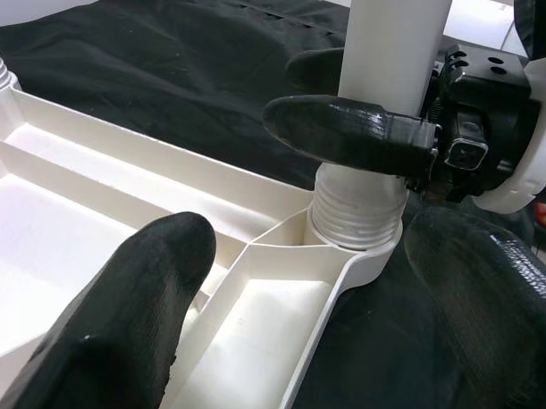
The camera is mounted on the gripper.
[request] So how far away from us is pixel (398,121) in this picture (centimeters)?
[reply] 13.3 cm
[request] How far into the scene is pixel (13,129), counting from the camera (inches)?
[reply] 11.4 in
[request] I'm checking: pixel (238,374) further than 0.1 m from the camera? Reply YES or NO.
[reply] YES
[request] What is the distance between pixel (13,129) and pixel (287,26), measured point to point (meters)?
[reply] 0.332 m
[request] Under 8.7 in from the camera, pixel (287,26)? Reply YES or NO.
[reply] NO
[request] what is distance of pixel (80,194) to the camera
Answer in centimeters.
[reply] 23.8 cm
